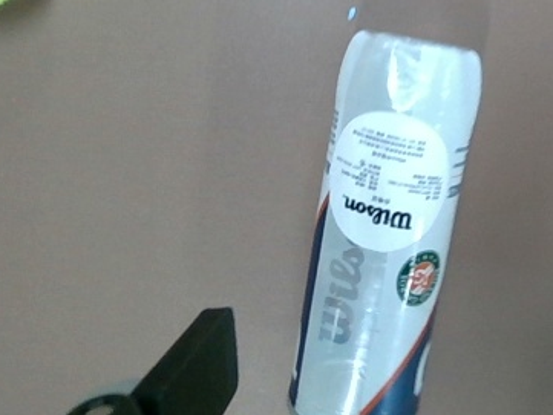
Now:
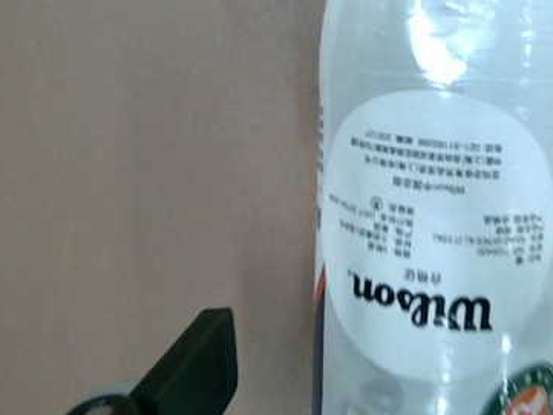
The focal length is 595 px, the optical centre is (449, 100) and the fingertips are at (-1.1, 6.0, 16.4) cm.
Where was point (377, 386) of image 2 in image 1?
[351, 252]
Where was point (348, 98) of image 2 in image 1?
[353, 111]
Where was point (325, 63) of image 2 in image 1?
[342, 89]
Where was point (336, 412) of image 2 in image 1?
[326, 265]
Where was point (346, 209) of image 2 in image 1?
[346, 164]
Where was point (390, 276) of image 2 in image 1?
[364, 198]
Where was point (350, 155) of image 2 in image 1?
[351, 138]
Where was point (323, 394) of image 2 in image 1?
[320, 257]
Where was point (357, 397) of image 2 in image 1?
[339, 257]
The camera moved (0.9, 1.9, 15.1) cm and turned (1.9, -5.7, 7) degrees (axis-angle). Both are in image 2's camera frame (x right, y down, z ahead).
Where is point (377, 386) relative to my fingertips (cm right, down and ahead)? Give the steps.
Same point in image 1: (351, 252)
Lens distortion: small
Without the rotation = (351, 252) rotated by (-1.9, 5.7, -7) degrees = (431, 279)
Shift in y = 279 − 386 = -107 px
Pixels from centre = 279 − 100 = 179 px
Depth = (focal length × move down − pixels from centre × move ahead) / shift = (595 × 1.9 − 179 × 15.1) / (-107) = (1130.5 − 2702.9) / (-107) = -1572.4 / (-107) = 14.7 cm
Right of the camera = (x − centre x) × depth / focal length = (377 − 449) × 14.7 / 595 = -1.8 cm
Down from the camera = (y − centre y) × depth / focal length = (386 − 100) × 14.7 / 595 = 7.1 cm
Offset = (right, down, depth) − fingertips = (-1.8, 7.1, 14.7) − (-1.1, 6.0, 16.4) = (-0.7, 1.1, -1.7) cm
If I closed now, would that point be between the fingertips? yes
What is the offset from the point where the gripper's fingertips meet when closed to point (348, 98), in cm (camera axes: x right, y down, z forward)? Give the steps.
Same point in image 1: (353, 111)
Lens distortion: small
Without the rotation = (353, 111) rotated by (-1.9, 5.7, -7) degrees = (416, 138)
Shift in x = 416 − 348 = 68 px
Pixels from centre = 416 − 449 = -33 px
Depth = (focal length × move right − pixels from centre × move ahead) / shift = (595 × 0.9 − (-33) × 15.1) / 68 = (535.5 − (-498.3)) / 68 = 1033.8 / 68 = 15.2 cm
Right of the camera = (x − centre x) × depth / focal length = (348 − 449) × 15.2 / 595 = -2.6 cm
Down from the camera = (y − centre y) × depth / focal length = (98 − 100) × 15.2 / 595 = -0.1 cm
Offset = (right, down, depth) − fingertips = (-2.6, -0.1, 15.2) − (-1.1, 6.0, 16.4) = (-1.5, -6.1, -1.2) cm
If I closed now, would that point be between the fingertips? no
